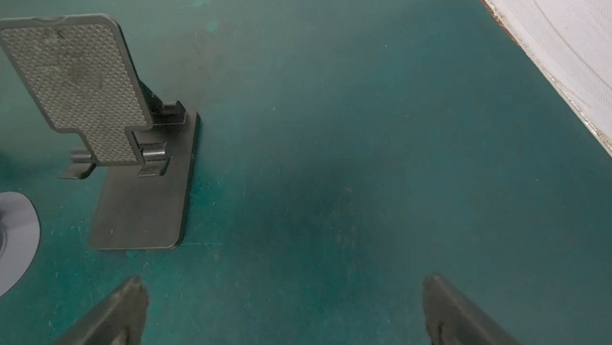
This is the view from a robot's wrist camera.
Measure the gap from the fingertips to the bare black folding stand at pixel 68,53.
16.2 centimeters
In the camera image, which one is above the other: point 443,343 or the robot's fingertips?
the robot's fingertips
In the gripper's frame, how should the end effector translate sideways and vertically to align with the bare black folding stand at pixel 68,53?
left: 11.7 centimeters; up: 5.3 centimeters
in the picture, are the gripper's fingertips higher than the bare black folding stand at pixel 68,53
no
